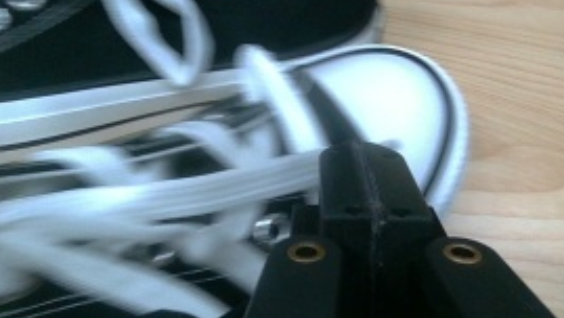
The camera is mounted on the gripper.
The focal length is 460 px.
(1) how far the spot at pixel (550, 187) from the spot at pixel (378, 239)
In inches, please. A rough figure will do.
Solution: ~6 in.
(2) Would the spot at pixel (294, 53) be farther from the viewpoint than the spot at pixel (485, 260)? Return a boolean.
Solution: True
(3) Which object has the greater depth, the spot at pixel (548, 51) or the spot at pixel (233, 91)?
Solution: The spot at pixel (548, 51).
(4) How far from the camera would you say the spot at pixel (550, 187) is? In inches, please. A rough figure will do.
Solution: ~7 in.
(5) Of the two, the spot at pixel (378, 239) and the spot at pixel (562, 300), which is closest to the camera?
Solution: The spot at pixel (378, 239).
